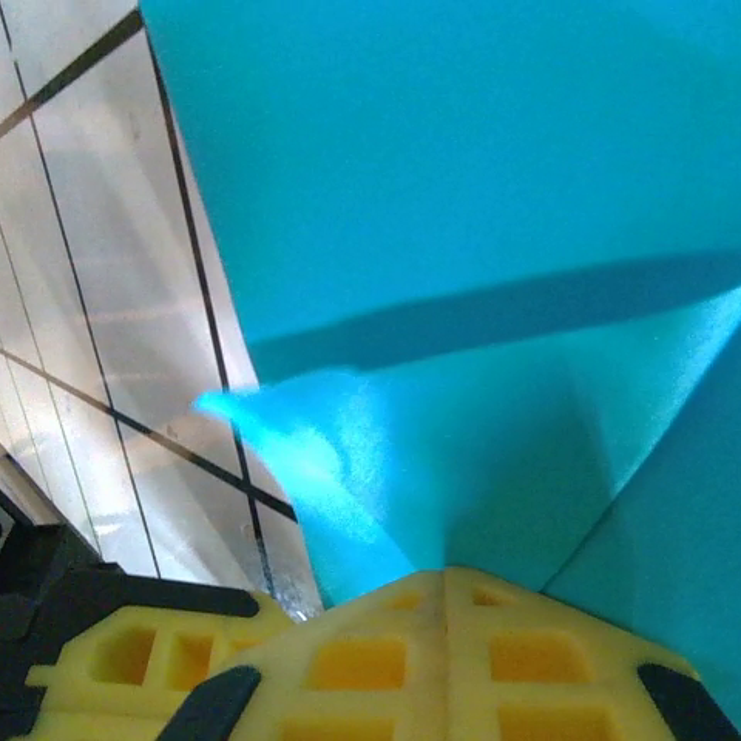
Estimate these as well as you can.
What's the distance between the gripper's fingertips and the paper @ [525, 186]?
62 millimetres
